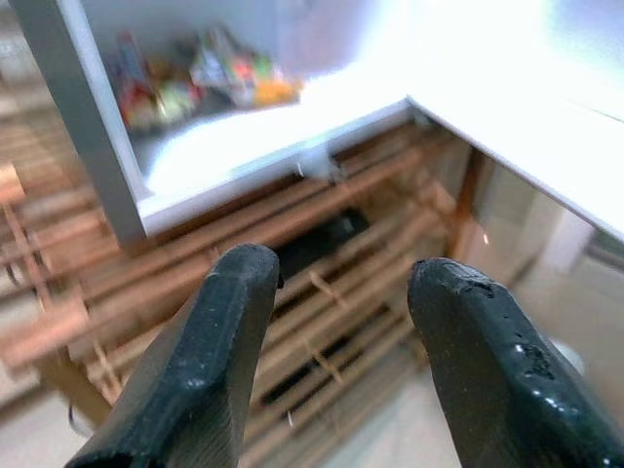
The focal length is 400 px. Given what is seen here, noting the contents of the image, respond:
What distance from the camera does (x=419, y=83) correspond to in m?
0.46

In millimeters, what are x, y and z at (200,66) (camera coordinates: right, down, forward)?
(-108, -159, 387)

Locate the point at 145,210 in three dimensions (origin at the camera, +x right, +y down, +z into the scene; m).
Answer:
(-0.127, -0.015, 0.305)

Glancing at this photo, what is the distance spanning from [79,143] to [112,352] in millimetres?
166

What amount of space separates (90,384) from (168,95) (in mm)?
257

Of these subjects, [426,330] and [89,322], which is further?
[89,322]

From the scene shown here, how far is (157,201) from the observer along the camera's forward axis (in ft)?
1.01

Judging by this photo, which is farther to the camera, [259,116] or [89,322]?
[259,116]

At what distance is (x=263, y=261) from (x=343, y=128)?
0.34m

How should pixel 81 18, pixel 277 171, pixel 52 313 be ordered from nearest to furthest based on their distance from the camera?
pixel 81 18 < pixel 52 313 < pixel 277 171

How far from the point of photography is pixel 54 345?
280 mm

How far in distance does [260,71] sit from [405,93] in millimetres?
167

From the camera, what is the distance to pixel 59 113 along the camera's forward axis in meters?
0.24

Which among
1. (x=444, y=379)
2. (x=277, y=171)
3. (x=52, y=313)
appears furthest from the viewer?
(x=277, y=171)

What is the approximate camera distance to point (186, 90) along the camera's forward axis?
0.38 m

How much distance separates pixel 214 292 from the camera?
7.1 cm

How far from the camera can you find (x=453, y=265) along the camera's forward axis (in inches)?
3.42

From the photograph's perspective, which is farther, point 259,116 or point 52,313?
point 259,116

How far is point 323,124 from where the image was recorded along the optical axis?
39.8 centimetres

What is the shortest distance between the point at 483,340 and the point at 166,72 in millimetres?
386

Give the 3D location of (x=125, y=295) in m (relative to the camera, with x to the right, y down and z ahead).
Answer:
(-0.150, 0.054, 0.319)

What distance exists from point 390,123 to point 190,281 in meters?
0.27

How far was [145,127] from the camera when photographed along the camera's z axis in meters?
0.35
